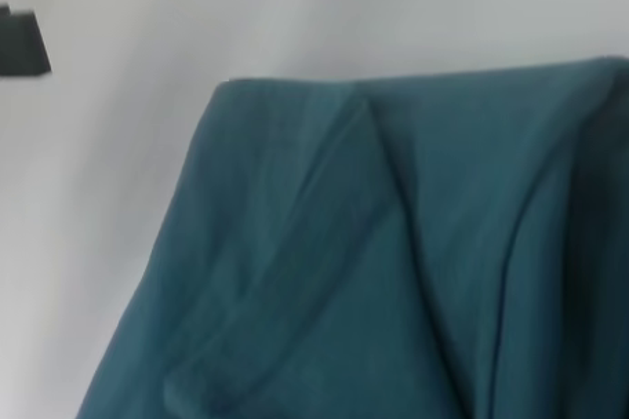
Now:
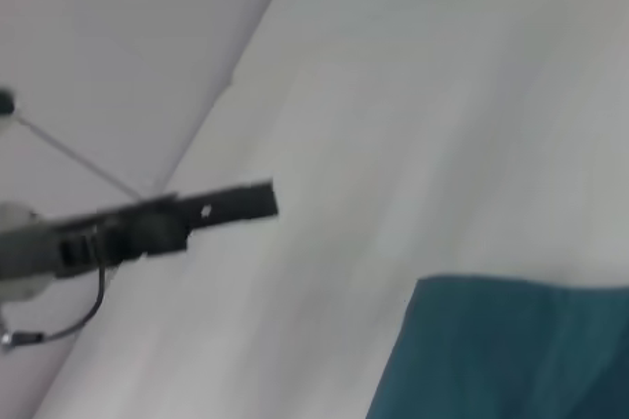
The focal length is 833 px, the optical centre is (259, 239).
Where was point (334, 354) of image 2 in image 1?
[177, 168]
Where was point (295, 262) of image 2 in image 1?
[135, 43]
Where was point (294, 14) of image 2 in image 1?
out of view
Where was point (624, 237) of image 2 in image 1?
[554, 18]
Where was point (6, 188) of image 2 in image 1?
out of view
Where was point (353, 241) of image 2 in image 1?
[204, 17]
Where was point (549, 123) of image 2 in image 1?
out of view
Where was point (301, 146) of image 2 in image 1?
out of view
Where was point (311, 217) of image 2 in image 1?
out of view
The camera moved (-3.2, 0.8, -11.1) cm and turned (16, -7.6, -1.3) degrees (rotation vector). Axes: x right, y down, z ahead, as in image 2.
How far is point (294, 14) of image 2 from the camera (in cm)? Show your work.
In image 1: out of view, so can't triangulate
Depth ≈ 95.5 cm
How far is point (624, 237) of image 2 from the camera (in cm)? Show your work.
In image 1: (554, 18)
Lens distortion: small
Without the rotation = (554, 18) rotated by (-16, 7.6, 1.3) degrees = (676, 258)
Parallax in x = 676 − 624 = 52 px
Pixels from centre = 676 − 259 = 417 px
Depth = (focal length × move right − pixels from centre × move ahead) / parallax = (833 × (-3.2) − 417 × (-11.1)) / 52 = (-2665.6 − (-4628.7)) / 52 = 1963.1 / 52 = 37.8 cm
